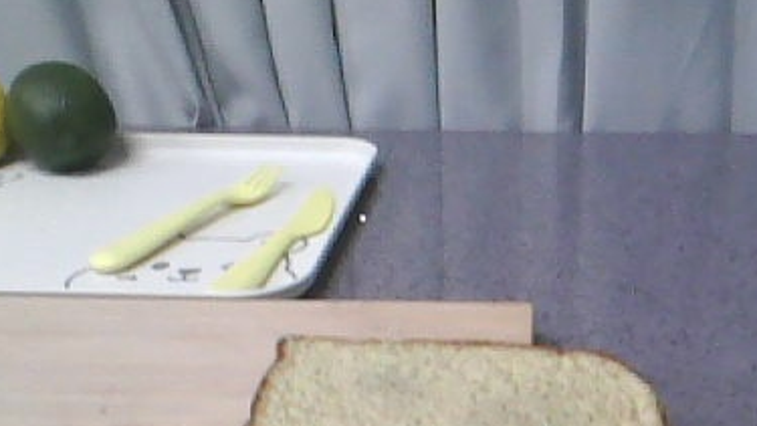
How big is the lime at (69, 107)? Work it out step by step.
Physical size ≈ 6.5 cm
Endpoints: (25, 152), (96, 81)
Size in the image = √((96 − 25)² + (152 − 81)²) = 100 px
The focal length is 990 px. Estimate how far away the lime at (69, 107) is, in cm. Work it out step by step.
Distance from the camera = focal length × physical size / size in the image = 990 × 6.5 / 100 = 64.3 cm
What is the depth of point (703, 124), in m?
0.781
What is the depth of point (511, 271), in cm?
53.3
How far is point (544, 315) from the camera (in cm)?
48.3
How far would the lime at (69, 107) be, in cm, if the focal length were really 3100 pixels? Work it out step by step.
Distance from the camera = focal length × physical size / size in the image = 3100 × 6.5 / 100 = 201.5 cm
